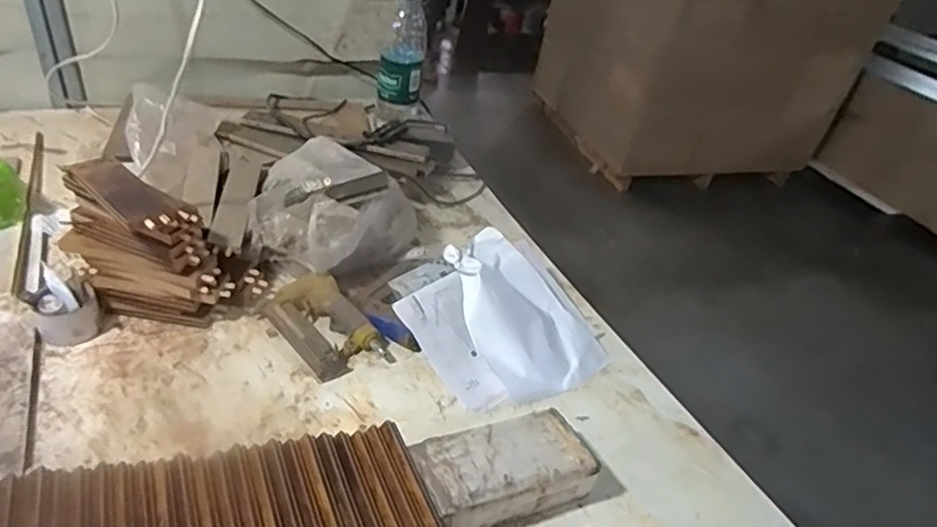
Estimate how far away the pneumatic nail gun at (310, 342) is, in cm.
93.0
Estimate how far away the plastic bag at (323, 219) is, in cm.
106.5
